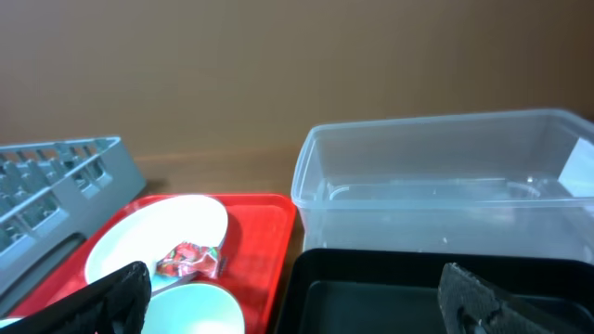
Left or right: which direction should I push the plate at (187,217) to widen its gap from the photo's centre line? left
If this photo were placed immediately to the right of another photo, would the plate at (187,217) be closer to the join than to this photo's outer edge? yes
